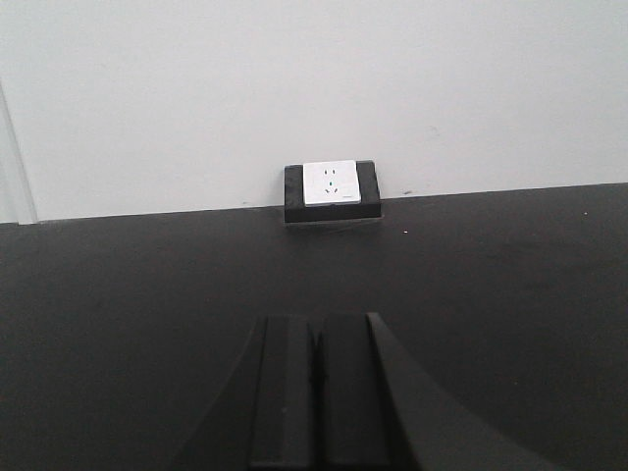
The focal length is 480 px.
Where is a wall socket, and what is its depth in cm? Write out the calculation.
Location: (330, 182)
Endpoints: (303, 185), (358, 181)
Size in the image = sqrt((358 - 303)^2 + (185 - 181)^2) = 55 px
Real size: about 8.4 cm
Distance from the camera = focal length * real size / size in the image = 480 * 8.4 / 55 = 73.3 cm
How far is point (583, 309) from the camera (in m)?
0.452
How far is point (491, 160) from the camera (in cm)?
80.7
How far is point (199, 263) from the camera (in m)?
0.605
